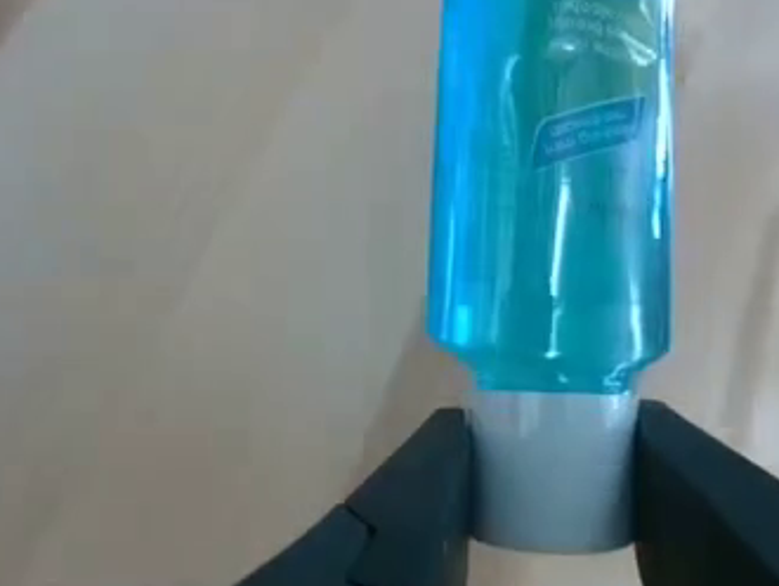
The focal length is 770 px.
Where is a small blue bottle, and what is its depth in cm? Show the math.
Position in the image: (553, 128)
Edges: (434, 208), (670, 212)
Span in pixels = √((670 − 434)² + (212 − 208)²) = 236 px
Physical span ≈ 3.0 cm
Distance from the camera = focal length × physical span / span in pixels = 770 × 3.0 / 236 = 9.8 cm
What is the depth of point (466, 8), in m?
0.098
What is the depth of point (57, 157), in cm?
12.4
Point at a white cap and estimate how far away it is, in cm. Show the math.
Position in the image: (553, 438)
Edges: (550, 551), (552, 393)
Span in pixels = √((552 − 550)² + (551 − 393)²) = 158 px
Physical span ≈ 1.9 cm
Distance from the camera = focal length × physical span / span in pixels = 770 × 1.9 / 158 = 9.3 cm
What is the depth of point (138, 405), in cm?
12.6
